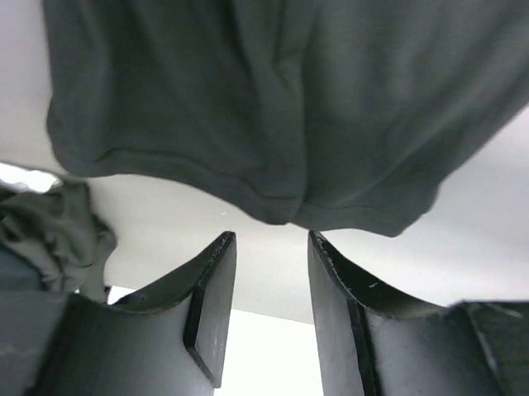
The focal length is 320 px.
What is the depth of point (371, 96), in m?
0.143
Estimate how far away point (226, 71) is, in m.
0.131
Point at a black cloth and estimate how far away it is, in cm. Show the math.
Position in the image: (320, 115)
Opposite edges: (48, 117), (511, 117)
Size in the image = 511 - 48 = 463 px
Actual size ~ 20.8 cm
Distance = focal length * actual size / size in the image = 320 * 20.8 / 463 = 14.4 cm
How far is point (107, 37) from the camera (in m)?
0.126
